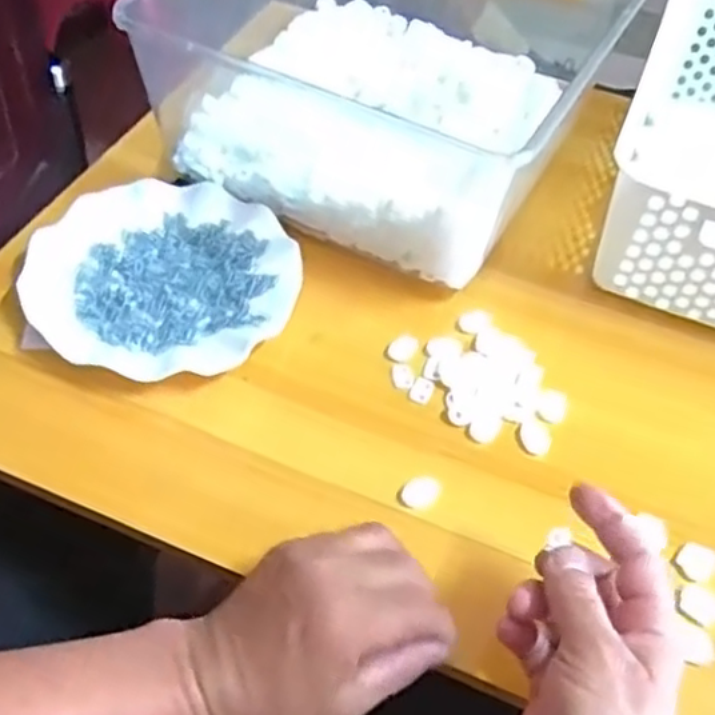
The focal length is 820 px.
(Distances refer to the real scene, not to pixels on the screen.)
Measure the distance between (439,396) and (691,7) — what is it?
44.1 centimetres

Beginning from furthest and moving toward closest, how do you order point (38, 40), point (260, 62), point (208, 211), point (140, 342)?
1. point (38, 40)
2. point (260, 62)
3. point (208, 211)
4. point (140, 342)

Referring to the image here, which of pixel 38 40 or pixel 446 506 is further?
pixel 38 40

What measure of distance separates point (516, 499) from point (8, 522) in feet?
1.070

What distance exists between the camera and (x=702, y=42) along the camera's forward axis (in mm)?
731

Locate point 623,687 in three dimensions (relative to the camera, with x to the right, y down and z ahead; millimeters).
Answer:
(108, 135, 334)

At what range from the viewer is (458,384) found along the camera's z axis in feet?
1.785

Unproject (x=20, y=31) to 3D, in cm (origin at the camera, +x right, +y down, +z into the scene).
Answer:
(-44.6, -43.2, 109.1)

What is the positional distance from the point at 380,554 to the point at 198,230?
1.023ft

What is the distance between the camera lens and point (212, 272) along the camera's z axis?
58.4 centimetres

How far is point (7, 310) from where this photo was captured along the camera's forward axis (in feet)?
1.834

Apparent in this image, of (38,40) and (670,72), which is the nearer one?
(670,72)

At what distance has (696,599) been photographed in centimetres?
45.5

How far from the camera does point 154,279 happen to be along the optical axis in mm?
576

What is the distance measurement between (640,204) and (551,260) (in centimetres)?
10.2

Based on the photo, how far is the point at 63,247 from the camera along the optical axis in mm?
576

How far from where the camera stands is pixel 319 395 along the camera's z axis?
0.535m

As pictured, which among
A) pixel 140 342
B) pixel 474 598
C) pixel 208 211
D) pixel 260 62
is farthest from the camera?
pixel 260 62

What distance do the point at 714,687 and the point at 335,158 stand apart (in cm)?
43.9

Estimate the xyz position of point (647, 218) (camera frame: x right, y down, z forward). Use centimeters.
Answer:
(19.1, -9.2, 54.6)

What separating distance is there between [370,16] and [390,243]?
280 millimetres

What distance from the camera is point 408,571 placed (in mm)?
397

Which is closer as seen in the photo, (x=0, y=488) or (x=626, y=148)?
(x=0, y=488)
